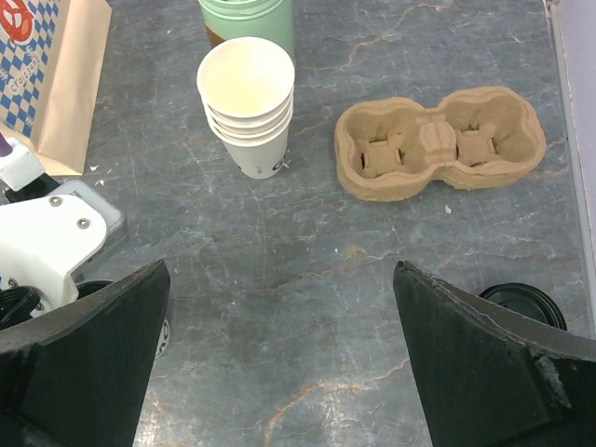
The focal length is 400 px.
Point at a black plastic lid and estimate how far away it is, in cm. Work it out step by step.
Position in the image: (514, 295)
Edges: (493, 287), (562, 314)
Apparent size = sqrt((562 - 493)^2 + (314 - 287)^2) = 74 px
True size ≈ 7.1 cm
Depth = focal length * true size / apparent size = 400 * 7.1 / 74 = 38.4 cm
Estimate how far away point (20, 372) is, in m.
0.067
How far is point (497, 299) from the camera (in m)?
0.420
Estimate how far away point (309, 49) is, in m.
0.566
